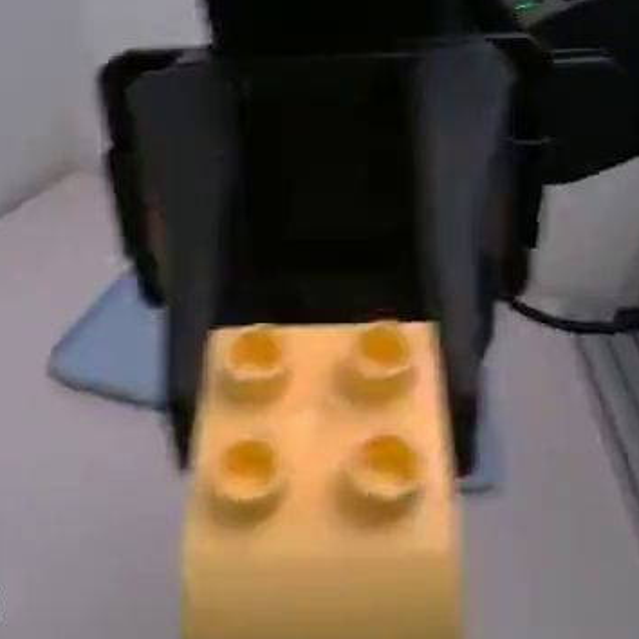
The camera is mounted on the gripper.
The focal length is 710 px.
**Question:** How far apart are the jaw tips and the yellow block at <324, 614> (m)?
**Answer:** 0.019m.

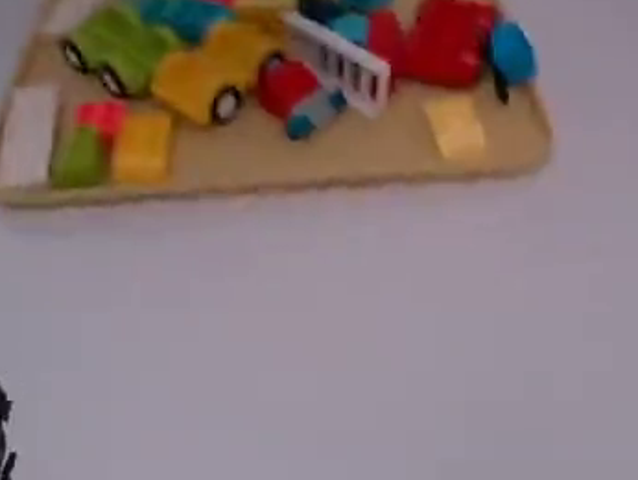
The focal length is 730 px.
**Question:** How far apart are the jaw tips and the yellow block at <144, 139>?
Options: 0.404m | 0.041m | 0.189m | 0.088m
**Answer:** 0.404m

